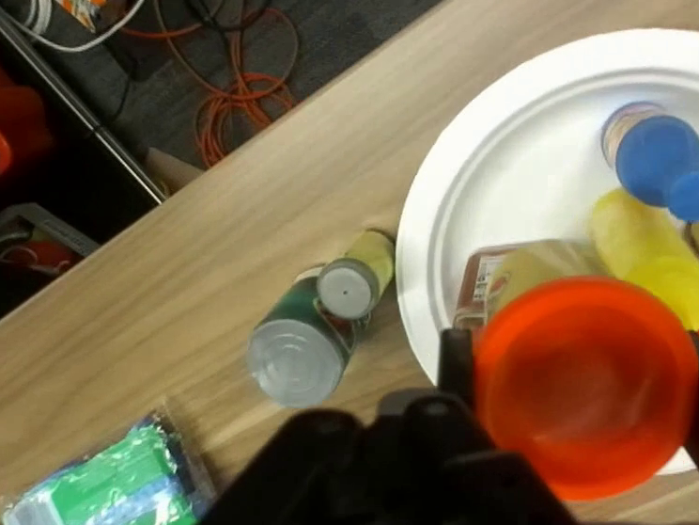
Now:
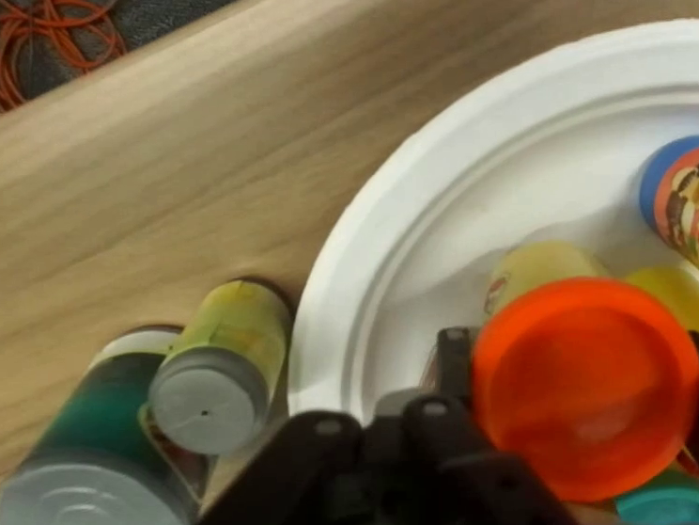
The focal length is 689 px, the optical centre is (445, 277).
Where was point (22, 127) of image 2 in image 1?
[244, 156]
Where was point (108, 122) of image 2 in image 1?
[287, 147]
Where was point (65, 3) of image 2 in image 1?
[253, 79]
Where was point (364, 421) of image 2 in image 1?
[448, 314]
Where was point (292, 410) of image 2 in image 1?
[402, 306]
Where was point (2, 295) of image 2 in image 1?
[240, 254]
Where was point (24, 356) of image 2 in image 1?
[253, 289]
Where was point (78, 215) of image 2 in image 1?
[275, 202]
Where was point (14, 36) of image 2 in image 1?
[218, 111]
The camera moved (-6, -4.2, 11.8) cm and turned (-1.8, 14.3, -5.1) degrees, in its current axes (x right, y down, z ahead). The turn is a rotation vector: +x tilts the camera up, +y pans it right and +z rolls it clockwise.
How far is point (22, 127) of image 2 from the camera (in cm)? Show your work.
Match in image 1: (244, 156)
Lens distortion: small
Corrected for the turn = (244, 156) rotated by (1.8, -14.3, 5.1) degrees = (51, 91)
Parallax in y = 91 − 127 = -36 px
Pixels from centre = 91 − 277 = -186 px
Depth = (focal length × move down − pixels from centre × move ahead) ÷ parallax = (689 × (-4.2) − (-186) × 11.8) ÷ (-36) = (-2893.8 − (-2194.8)) ÷ (-36) = -699 ÷ (-36) = 19.4 cm
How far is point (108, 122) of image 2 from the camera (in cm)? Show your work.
Match in image 1: (287, 147)
Lens distortion: small
Corrected for the turn = (287, 147) rotated by (1.8, -14.3, 5.1) degrees = (104, 88)
Parallax in y = 88 − 122 = -34 px
Pixels from centre = 88 − 277 = -189 px
Depth = (focal length × move down − pixels from centre × move ahead) ÷ parallax = (689 × (-4.2) − (-189) × 11.8) ÷ (-34) = (-2893.8 − (-2230.2)) ÷ (-34) = -663.6 ÷ (-34) = 19.5 cm
